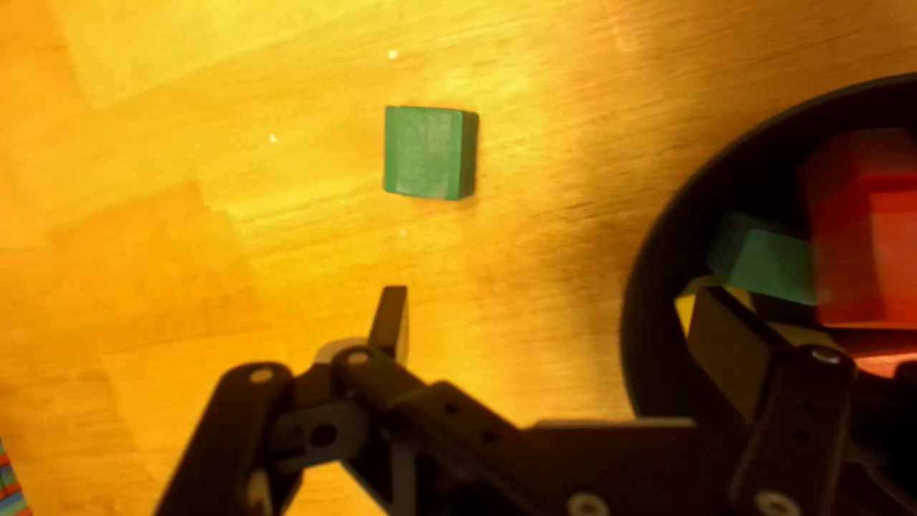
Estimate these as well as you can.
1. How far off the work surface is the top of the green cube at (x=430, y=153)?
About 2.8 cm.
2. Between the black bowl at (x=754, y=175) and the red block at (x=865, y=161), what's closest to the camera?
The red block.
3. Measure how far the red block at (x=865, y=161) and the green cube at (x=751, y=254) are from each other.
About 4.6 cm.
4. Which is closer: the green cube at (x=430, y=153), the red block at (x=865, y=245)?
The red block.
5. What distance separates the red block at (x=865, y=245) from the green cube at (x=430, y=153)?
About 16.2 cm.
